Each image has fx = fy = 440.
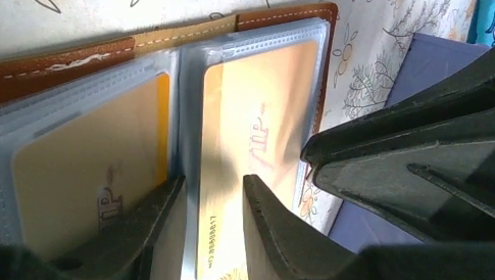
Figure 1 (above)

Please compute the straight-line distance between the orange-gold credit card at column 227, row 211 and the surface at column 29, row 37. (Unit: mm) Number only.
100
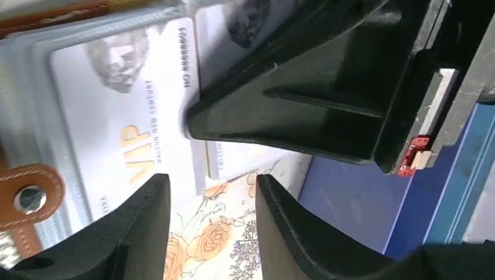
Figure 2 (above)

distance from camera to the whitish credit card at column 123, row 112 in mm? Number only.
167
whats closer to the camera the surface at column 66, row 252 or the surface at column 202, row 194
surface at column 66, row 252
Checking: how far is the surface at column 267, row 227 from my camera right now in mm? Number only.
114
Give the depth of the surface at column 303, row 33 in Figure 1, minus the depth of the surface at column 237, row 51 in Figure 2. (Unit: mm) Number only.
-27
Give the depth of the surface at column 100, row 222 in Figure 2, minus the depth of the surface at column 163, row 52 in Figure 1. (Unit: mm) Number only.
-26
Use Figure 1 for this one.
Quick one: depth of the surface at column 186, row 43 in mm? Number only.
132
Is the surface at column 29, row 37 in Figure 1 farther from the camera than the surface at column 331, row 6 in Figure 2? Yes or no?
no
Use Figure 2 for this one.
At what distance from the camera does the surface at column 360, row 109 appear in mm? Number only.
178
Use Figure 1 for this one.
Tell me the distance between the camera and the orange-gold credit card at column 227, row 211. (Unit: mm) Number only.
170
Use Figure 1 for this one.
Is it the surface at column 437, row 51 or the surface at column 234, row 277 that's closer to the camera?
surface at column 234, row 277
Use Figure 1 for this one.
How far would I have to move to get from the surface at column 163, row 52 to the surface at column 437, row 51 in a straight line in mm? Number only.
220
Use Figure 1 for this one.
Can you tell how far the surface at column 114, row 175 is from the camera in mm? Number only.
121
